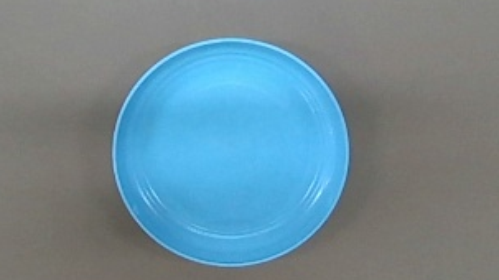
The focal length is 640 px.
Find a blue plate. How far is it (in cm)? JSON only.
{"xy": [229, 135], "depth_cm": 55.0}
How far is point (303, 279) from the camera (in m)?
0.577
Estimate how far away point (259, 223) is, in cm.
56.0
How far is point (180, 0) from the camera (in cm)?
53.6
